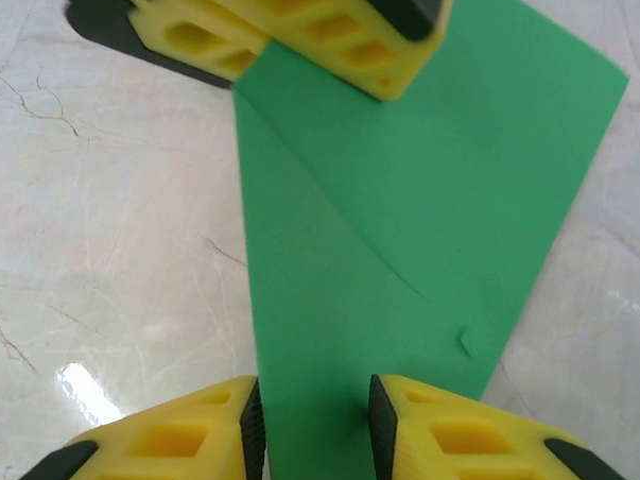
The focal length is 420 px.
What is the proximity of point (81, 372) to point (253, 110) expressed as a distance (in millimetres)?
91

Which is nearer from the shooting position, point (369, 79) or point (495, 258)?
point (369, 79)

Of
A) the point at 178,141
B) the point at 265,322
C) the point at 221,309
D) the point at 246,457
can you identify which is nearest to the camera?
the point at 246,457

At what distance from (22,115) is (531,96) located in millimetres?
181

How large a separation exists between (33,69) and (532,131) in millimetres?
186

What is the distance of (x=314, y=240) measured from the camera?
0.107 meters

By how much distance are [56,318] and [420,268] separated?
0.365 ft

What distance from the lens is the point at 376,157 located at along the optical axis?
116mm

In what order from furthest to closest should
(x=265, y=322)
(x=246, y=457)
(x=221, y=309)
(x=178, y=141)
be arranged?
(x=178, y=141), (x=221, y=309), (x=265, y=322), (x=246, y=457)

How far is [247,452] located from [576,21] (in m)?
0.174

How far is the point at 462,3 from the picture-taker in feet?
0.448

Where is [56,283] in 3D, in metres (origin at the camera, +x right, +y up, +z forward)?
(-0.084, -0.014, 0.130)

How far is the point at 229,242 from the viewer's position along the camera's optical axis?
131 millimetres

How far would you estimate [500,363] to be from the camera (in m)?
0.113

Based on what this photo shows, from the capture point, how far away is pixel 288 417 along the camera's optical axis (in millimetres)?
98

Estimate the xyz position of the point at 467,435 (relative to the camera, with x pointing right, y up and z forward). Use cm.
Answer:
(2.5, -3.3, 7.0)

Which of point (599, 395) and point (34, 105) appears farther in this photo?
point (34, 105)

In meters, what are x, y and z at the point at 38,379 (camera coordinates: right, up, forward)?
(-0.083, -0.041, 0.120)

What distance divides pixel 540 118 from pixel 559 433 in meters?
0.101

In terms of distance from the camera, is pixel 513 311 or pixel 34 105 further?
pixel 34 105

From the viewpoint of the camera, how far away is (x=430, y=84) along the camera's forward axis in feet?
0.414

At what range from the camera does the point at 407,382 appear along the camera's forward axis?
83 mm

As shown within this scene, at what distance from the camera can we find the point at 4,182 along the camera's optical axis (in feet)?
0.475
